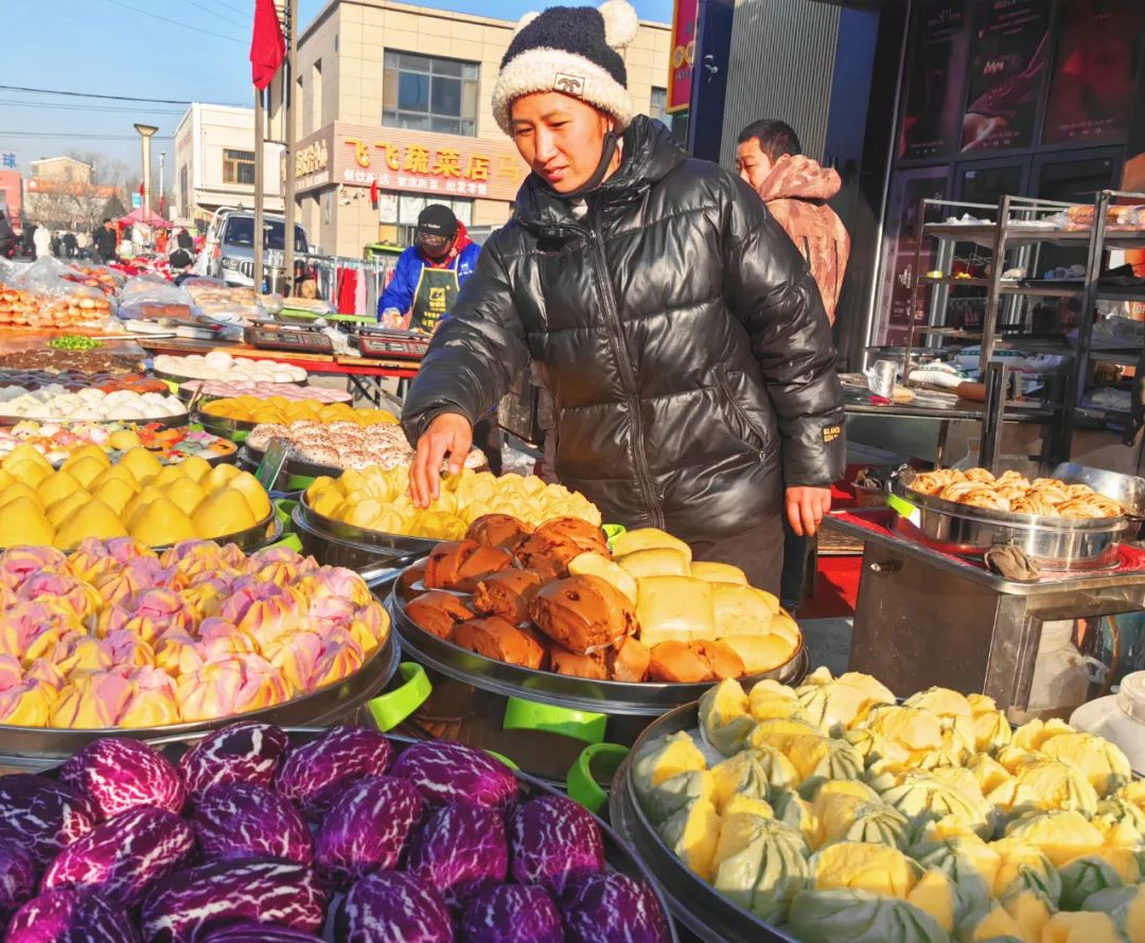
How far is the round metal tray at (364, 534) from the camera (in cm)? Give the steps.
Opposite edges: (297, 502), (431, 550)
Real span ≈ 30.6 cm
Apparent span = √((431 − 297)² + (550 − 502)²) = 142 px
Focal length ≈ 870 px
Depth = focal length × real span ÷ apparent span = 870 × 30.6 ÷ 142 = 187.5 cm
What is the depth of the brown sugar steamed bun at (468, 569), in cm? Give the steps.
Opposite edges: (427, 558), (511, 565)
Real span ≈ 14.9 cm
Apparent span = √((511 − 427)² + (565 − 558)²) = 84 px
Depth = focal length × real span ÷ apparent span = 870 × 14.9 ÷ 84 = 154.3 cm
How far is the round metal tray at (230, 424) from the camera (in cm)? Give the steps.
Opposite edges: (196, 415), (253, 429)
Real span ≈ 22.1 cm
Apparent span = √((253 − 196)² + (429 − 415)²) = 59 px
Depth = focal length × real span ÷ apparent span = 870 × 22.1 ÷ 59 = 325.9 cm
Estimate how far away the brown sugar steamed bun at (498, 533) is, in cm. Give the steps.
Opposite edges: (471, 524), (529, 537)
Real span ≈ 11.4 cm
Apparent span = √((529 − 471)² + (537 − 524)²) = 59 px
Depth = focal length × real span ÷ apparent span = 870 × 11.4 ÷ 59 = 168.1 cm
